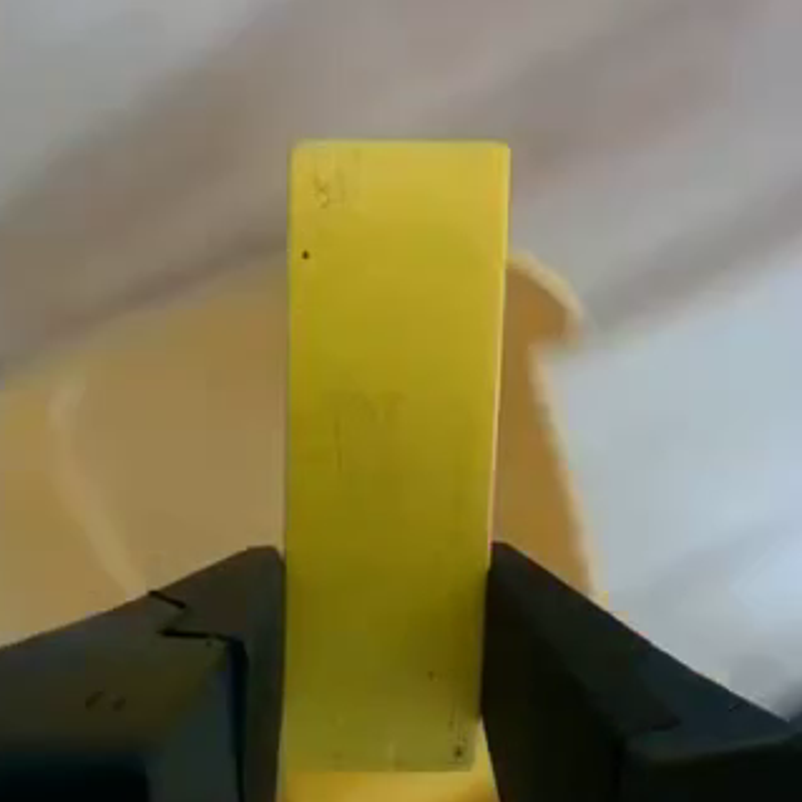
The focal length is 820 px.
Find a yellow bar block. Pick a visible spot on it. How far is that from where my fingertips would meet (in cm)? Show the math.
Where the fingertips would meet: pixel (370, 590), depth ≈ 11.0 cm
Yellow bar block: pixel (401, 202), depth ≈ 8.7 cm
Forward = object depth - fingertip depth = 8.7 - 11.0 = -2.3 cm
Right of the fingertips ≈ 0.1 cm
Down from the fingertips ≈ -4.5 cm
Total distance = √(forward² + right² + down²) = √((-2.3)² + 0.1² + (-4.5)²) = 5.1 cm
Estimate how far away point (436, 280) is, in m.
0.088
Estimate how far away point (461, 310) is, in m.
0.088
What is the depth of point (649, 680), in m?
0.068
